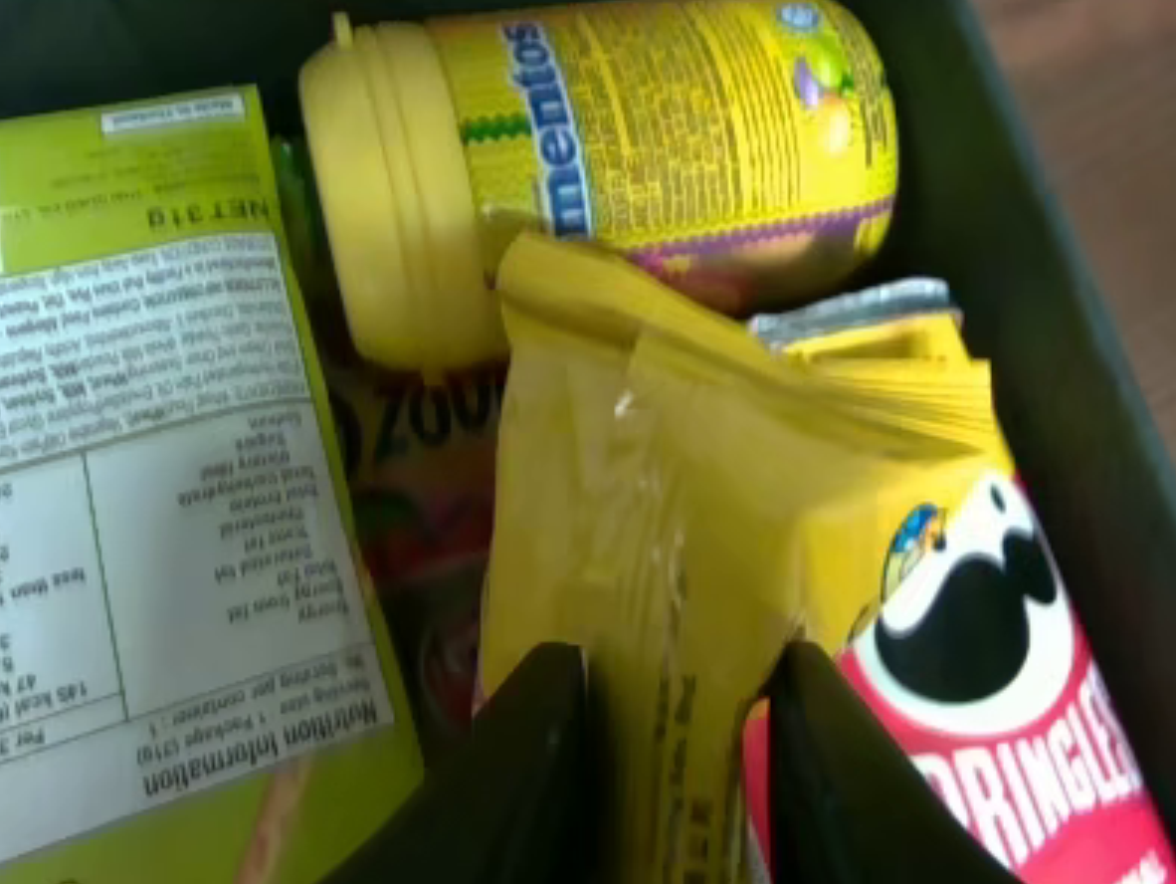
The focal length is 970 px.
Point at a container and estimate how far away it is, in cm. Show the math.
Pixel: (667, 126)
Edge pixels: (323, 197), (892, 159)
Apparent size = sqrt((892 - 323)**2 + (197 - 159)**2) = 570 px
Physical size ~ 8.3 cm
Depth = focal length * physical size / apparent size = 970 * 8.3 / 570 = 14.1 cm
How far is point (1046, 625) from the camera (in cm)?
13.1
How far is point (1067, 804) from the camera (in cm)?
12.4
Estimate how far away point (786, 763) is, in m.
0.080
